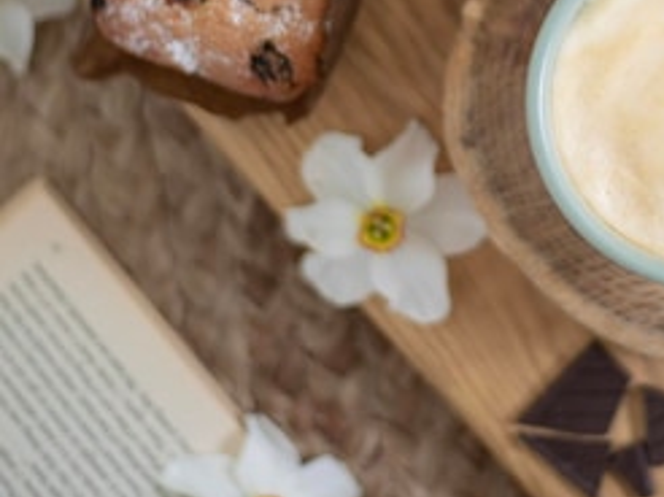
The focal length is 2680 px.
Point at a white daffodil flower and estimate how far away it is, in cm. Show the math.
Position in the image: (381, 222)
Opposite edges: (314, 141), (449, 309)
Size in pixels = sqrt((449 - 314)^2 + (309 - 141)^2) = 216 px
Physical size: about 5.7 cm
Depth = focal length * physical size / size in pixels = 2680 * 5.7 / 216 = 70.7 cm
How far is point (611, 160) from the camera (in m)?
0.640
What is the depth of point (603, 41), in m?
0.640
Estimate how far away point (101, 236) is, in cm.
77.1
